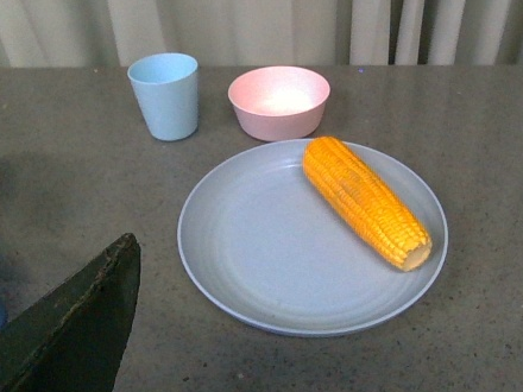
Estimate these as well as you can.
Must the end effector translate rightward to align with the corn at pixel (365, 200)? yes
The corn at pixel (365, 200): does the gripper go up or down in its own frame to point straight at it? down
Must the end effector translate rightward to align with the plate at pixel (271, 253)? no
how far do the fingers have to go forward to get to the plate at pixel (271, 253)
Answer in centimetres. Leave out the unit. 22.5
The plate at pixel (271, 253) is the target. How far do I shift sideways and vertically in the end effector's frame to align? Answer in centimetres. 2.9 to the left; 21.8 down
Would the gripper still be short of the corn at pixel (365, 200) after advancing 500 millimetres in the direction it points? no
